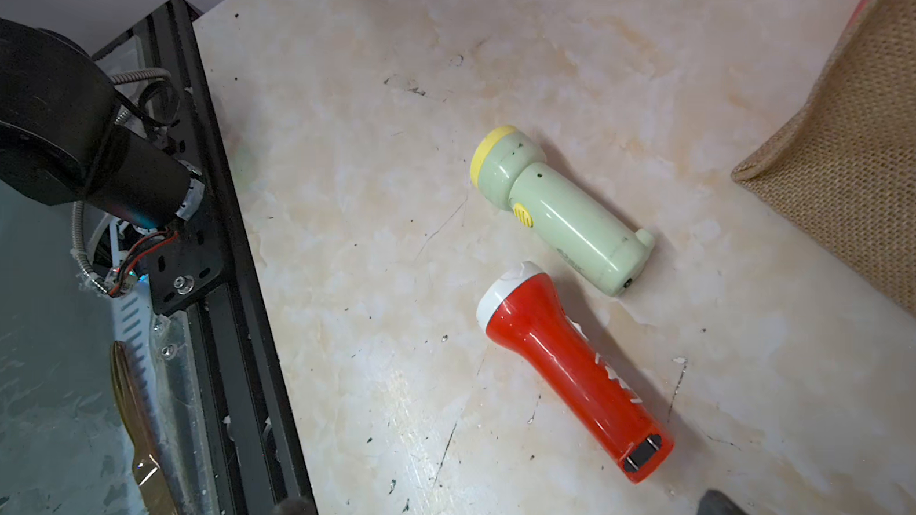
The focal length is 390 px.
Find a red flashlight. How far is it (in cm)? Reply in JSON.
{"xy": [521, 317], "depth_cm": 20.6}
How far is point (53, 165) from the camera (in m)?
0.25
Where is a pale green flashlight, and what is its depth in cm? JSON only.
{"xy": [602, 249], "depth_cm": 21.5}
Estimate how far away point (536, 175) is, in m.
0.23
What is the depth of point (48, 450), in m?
0.31
